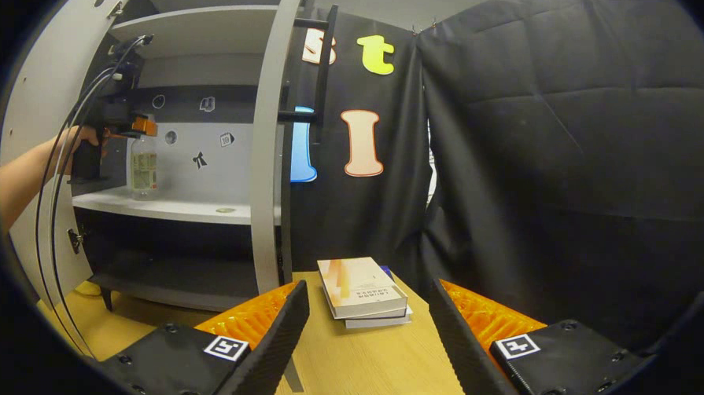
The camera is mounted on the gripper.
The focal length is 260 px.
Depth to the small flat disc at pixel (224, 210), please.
roughly 414 millimetres
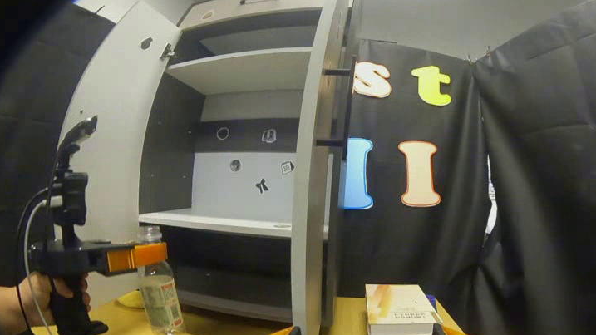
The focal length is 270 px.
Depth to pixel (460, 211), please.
roughly 907 millimetres
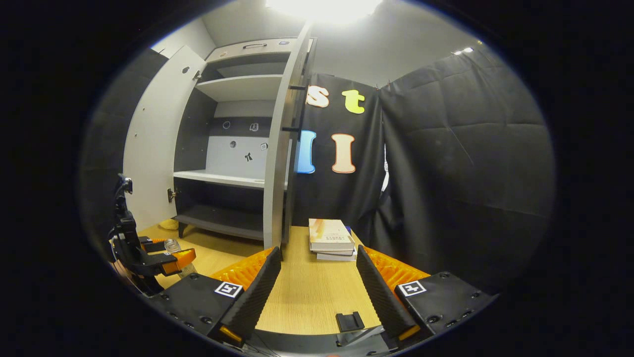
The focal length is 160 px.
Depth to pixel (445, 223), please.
roughly 540 millimetres
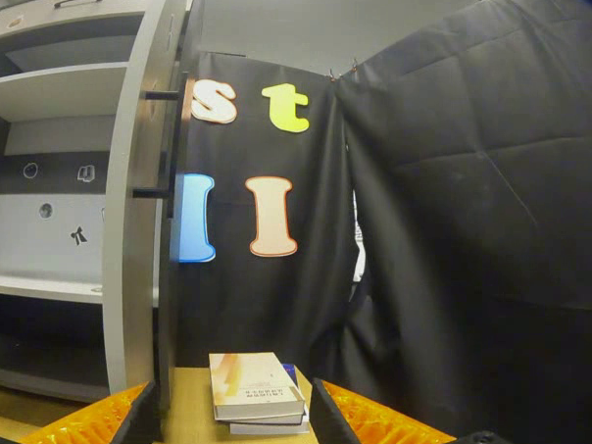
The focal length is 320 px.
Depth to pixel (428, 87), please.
roughly 843 millimetres
